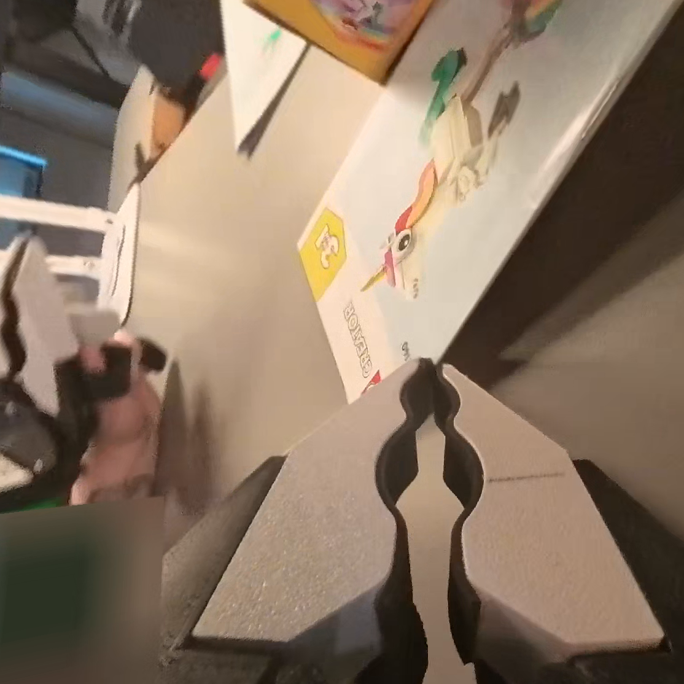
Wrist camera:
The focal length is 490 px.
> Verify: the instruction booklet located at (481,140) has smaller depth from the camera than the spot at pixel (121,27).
Yes.
